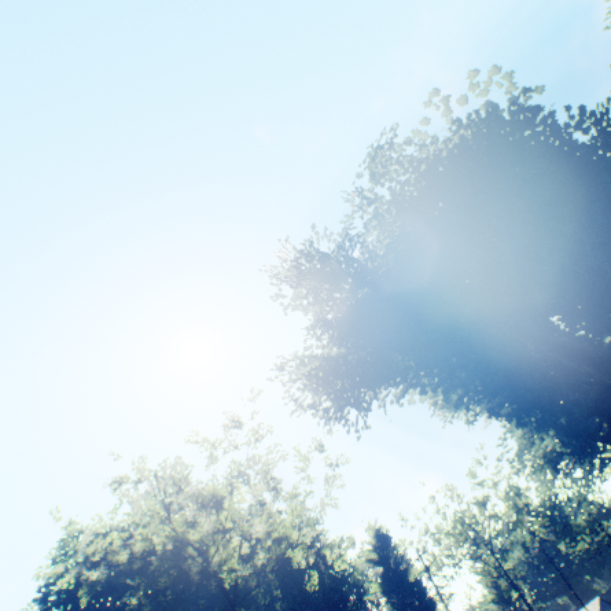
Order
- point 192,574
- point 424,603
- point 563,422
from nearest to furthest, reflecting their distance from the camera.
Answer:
point 563,422, point 192,574, point 424,603

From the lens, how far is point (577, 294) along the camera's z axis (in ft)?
78.4

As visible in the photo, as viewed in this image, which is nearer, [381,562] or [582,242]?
[582,242]

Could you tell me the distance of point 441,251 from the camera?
2005 centimetres

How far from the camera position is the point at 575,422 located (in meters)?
25.9

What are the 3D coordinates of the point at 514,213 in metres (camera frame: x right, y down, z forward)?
(9.18, -4.07, 17.99)

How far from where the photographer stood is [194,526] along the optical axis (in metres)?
28.6

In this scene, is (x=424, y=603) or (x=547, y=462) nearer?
(x=547, y=462)

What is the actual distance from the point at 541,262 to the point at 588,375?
24.7 feet

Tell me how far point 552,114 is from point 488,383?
1479cm

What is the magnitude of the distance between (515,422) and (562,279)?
9189 mm

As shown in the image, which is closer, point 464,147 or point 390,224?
point 464,147

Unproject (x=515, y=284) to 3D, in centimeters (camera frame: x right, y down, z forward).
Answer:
(858, -89, 1690)

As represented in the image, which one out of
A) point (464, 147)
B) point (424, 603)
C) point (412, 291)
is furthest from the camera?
point (424, 603)

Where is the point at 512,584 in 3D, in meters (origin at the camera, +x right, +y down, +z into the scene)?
(32.26, 42.45, 67.42)

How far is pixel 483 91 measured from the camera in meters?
24.2

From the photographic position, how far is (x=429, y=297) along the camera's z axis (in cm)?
2339

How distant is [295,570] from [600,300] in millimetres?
48606

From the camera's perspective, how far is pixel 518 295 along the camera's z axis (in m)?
18.0

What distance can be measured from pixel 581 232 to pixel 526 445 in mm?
17107

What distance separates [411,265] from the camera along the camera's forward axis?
2394 cm

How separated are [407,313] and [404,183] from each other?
7211 mm

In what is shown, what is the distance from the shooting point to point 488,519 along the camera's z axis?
232 ft
